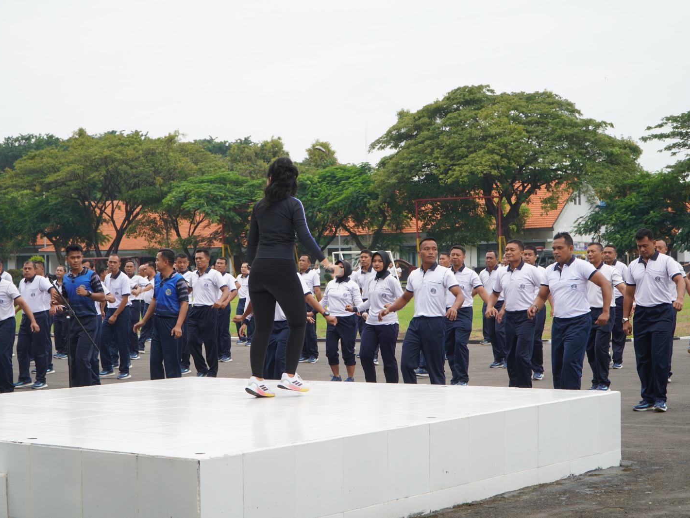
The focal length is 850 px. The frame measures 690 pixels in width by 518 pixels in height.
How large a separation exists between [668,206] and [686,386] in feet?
120

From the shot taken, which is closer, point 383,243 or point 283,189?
point 283,189

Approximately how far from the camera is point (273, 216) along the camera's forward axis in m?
6.63

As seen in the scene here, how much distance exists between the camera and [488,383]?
12572 mm

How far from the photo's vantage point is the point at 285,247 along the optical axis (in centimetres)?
669

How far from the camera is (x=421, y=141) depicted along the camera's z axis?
44472 millimetres

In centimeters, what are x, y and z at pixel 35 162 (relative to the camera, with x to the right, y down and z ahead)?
(-1819, -569, 5011)

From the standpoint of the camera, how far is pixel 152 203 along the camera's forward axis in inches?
1940

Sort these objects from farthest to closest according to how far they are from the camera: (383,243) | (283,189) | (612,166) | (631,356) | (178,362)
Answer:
(383,243)
(612,166)
(631,356)
(178,362)
(283,189)

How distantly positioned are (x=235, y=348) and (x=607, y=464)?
47.2 feet

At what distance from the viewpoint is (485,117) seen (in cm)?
4276

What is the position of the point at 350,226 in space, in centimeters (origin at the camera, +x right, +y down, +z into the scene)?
(35, -195, 5075)

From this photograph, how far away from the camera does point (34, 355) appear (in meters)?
13.5

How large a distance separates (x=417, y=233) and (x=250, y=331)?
16015mm

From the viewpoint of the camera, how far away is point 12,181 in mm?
51577

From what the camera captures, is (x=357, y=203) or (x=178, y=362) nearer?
(x=178, y=362)

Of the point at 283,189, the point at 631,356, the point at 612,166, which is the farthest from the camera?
the point at 612,166

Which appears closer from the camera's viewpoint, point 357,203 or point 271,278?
point 271,278

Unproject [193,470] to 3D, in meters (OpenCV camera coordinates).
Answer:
(-0.75, 1.04, 4.21)

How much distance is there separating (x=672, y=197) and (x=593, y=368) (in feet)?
124

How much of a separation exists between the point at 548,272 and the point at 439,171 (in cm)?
3412

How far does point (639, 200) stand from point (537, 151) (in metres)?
7.95

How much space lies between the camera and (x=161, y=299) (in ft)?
36.3
